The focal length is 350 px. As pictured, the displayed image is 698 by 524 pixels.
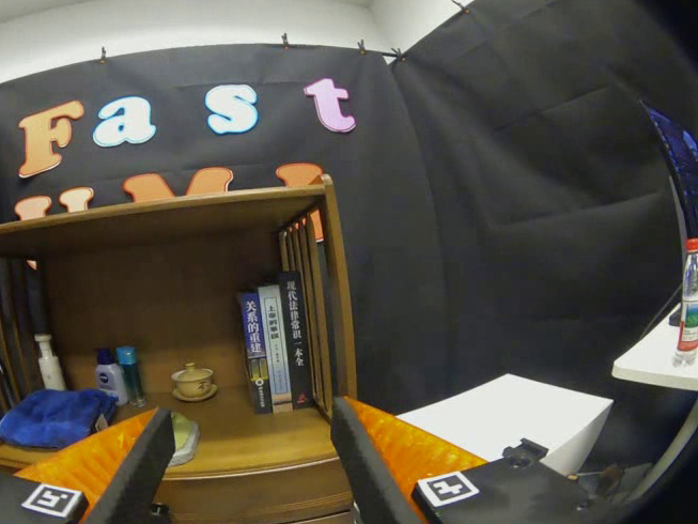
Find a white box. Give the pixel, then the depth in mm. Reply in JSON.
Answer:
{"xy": [515, 416], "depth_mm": 652}

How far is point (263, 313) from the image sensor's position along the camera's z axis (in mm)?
564

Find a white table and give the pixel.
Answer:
(660, 366)

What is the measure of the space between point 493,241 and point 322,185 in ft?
3.33

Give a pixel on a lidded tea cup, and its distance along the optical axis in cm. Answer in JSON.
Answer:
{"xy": [195, 381], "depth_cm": 59.9}

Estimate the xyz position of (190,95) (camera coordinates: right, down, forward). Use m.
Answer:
(-0.561, -0.756, 1.114)

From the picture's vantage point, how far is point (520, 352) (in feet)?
3.72

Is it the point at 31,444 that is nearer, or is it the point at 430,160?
the point at 31,444

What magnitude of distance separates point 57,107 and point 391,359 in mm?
1768

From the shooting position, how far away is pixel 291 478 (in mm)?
383

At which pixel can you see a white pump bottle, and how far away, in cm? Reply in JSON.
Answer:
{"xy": [47, 364], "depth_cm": 47.7}

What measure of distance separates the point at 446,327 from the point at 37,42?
8.419ft

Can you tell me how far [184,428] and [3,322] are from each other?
1.307 ft

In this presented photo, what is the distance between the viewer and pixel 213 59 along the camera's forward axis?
118.2 centimetres

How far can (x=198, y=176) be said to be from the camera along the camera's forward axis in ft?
3.48

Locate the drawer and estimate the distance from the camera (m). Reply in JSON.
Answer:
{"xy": [253, 498], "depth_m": 0.365}

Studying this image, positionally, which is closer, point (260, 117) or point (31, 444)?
point (31, 444)

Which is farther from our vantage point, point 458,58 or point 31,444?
point 458,58

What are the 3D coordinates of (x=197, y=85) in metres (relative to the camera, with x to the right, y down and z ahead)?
(-0.546, -0.825, 1.133)

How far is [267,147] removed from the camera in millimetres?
1202

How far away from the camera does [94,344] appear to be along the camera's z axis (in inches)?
24.05

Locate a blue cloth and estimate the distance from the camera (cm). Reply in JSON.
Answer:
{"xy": [52, 416], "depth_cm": 35.8}

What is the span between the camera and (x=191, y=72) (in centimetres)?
113.5
